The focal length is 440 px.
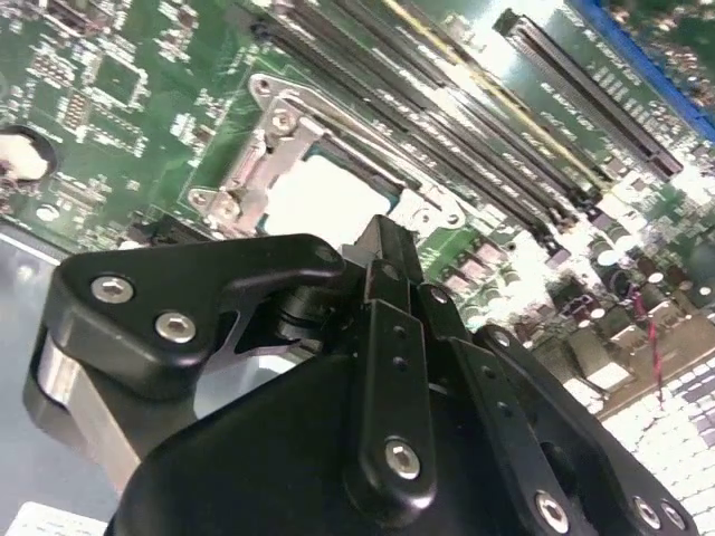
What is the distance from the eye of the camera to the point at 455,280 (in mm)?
210

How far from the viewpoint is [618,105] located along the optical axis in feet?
0.526

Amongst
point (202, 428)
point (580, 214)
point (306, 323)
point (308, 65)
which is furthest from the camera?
point (580, 214)

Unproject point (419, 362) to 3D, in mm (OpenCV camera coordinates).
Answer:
(12, 19, 86)

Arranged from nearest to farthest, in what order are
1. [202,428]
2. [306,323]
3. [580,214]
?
[202,428]
[306,323]
[580,214]

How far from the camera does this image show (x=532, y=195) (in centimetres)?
18.7

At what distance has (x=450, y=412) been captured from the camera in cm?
8.7

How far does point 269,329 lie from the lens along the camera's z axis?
108 mm

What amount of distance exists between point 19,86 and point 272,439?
181 millimetres

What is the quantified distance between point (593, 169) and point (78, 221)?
0.226m

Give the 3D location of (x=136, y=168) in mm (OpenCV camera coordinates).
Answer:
(-93, -41, 186)

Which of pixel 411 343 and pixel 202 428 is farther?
pixel 411 343

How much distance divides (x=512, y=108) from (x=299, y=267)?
0.115 metres

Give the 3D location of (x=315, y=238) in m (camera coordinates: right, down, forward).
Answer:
(-0.011, -0.007, 0.116)

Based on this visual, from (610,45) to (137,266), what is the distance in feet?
0.559

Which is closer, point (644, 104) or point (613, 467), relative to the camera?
point (613, 467)

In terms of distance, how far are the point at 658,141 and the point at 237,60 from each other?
0.168 meters

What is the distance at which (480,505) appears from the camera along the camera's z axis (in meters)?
0.069

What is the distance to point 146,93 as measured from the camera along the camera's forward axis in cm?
16.8

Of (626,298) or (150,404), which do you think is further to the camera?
(626,298)

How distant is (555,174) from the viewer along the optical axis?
180 millimetres

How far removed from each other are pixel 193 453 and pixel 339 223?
140mm

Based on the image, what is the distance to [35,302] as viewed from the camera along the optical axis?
0.613 feet
